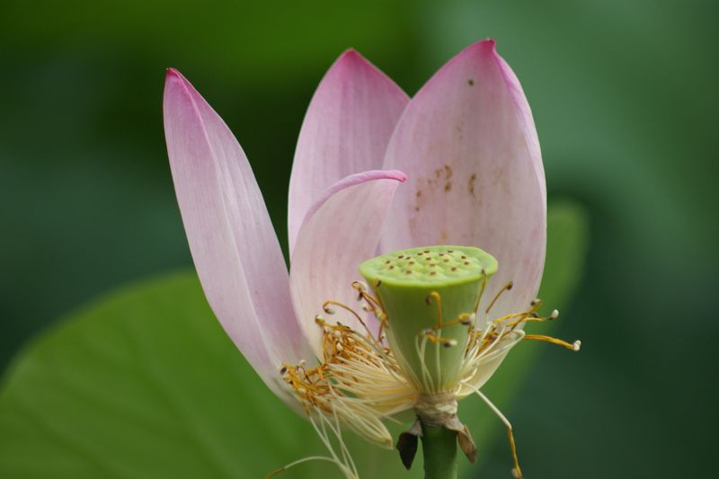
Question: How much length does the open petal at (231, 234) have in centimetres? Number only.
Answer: 8.9

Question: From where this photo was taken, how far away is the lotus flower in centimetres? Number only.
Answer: 39.6

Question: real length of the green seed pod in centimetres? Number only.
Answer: 3.7

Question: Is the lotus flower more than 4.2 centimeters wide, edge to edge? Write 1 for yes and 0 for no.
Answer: 1

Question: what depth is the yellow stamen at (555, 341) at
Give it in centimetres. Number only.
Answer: 38.8

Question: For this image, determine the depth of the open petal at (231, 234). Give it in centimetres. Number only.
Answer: 38.3

